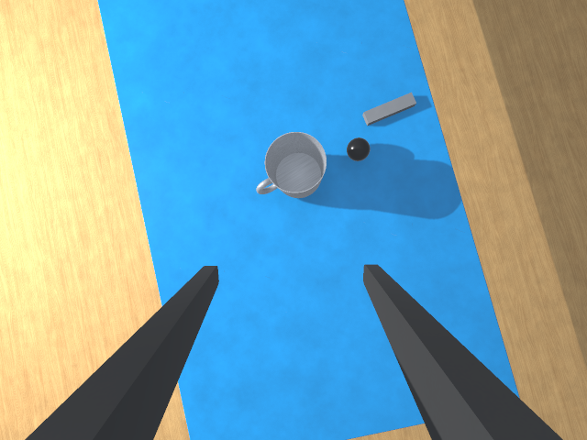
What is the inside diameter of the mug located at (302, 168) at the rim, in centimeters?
9.1

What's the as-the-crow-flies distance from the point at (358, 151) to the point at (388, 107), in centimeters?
10.6

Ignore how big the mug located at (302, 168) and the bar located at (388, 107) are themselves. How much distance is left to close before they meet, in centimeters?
11.1

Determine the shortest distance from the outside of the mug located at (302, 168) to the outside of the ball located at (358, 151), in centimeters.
4.9

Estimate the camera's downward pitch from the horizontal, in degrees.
85

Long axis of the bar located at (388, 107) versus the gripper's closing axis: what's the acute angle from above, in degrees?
21

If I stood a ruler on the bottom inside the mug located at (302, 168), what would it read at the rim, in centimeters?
9.1

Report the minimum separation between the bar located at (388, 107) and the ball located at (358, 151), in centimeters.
3.4

